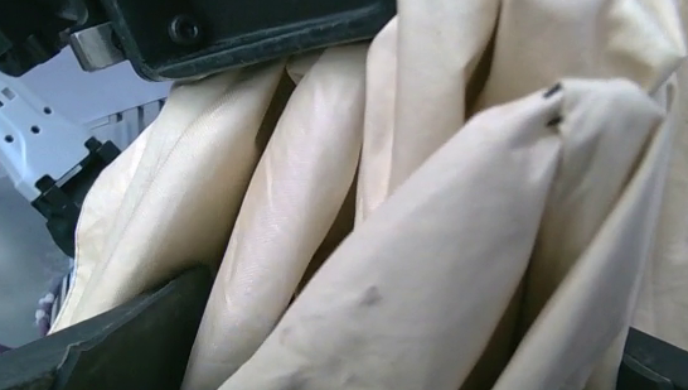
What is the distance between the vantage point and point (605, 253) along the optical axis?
0.238 ft

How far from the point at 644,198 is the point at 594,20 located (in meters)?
0.026

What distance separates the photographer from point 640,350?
0.088 m

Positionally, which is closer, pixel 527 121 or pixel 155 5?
pixel 527 121

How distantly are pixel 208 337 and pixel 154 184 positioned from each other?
0.113 feet

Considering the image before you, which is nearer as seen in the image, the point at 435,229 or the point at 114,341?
the point at 435,229

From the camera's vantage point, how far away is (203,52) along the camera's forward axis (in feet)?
0.394

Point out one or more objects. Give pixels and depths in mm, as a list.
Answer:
- canopy [440,298]: 72 mm

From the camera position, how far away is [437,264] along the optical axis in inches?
2.78

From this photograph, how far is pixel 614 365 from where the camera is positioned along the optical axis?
84 mm

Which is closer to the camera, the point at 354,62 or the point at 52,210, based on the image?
the point at 354,62

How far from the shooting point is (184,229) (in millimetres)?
114

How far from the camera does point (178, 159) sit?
114 mm

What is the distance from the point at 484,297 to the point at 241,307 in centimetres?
4.7

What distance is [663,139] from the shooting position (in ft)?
0.238

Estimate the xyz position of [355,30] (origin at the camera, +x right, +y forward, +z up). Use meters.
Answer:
(0.002, 0.096, 0.028)

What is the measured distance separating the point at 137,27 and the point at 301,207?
55 mm

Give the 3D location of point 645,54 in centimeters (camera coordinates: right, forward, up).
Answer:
(4.2, 7.5, 2.0)
